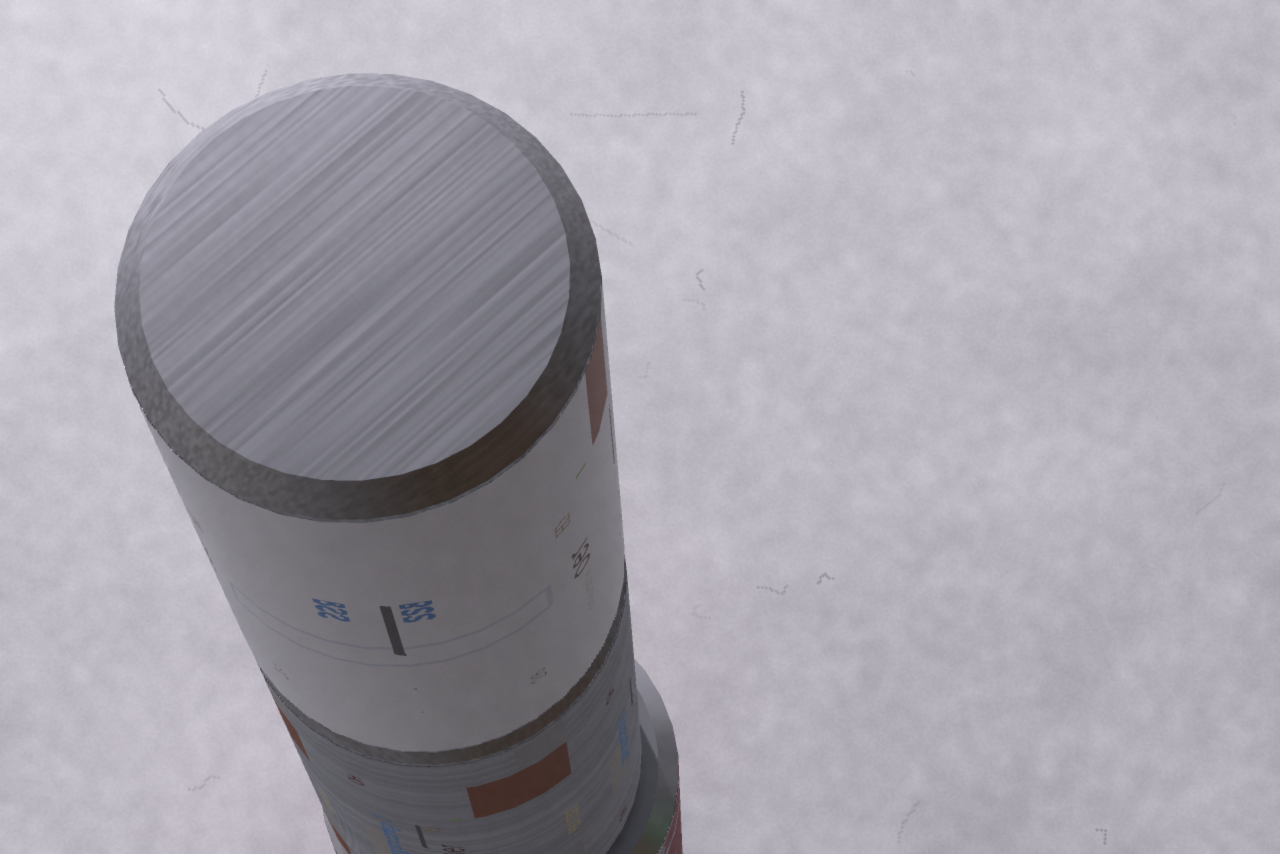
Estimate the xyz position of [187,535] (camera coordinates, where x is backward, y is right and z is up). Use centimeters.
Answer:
(-79.5, -11.2, -2.7)

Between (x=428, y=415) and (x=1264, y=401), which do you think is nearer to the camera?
(x=428, y=415)

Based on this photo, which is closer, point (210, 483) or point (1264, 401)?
point (210, 483)

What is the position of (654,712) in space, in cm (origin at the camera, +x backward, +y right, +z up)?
(-66.3, 0.3, -5.9)

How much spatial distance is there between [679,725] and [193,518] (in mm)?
324

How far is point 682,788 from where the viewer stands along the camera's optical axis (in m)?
0.77

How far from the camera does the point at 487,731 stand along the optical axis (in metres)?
0.52

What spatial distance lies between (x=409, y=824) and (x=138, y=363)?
17.0cm

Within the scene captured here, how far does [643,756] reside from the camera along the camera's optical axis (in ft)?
2.16

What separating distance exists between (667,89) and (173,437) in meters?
0.42

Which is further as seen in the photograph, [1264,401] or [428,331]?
[1264,401]

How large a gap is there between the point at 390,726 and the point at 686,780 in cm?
26.2

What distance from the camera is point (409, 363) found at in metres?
0.43

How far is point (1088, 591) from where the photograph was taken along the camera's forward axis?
0.79m

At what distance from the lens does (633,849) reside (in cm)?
65.2

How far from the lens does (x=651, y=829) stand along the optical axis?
65.4 centimetres

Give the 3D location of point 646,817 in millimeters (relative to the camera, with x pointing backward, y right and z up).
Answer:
(-654, 1, -79)

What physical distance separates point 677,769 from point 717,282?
0.19m

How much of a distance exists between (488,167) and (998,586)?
1.222 feet

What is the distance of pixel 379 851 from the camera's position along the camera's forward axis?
609mm

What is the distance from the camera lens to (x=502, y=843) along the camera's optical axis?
59.2 centimetres
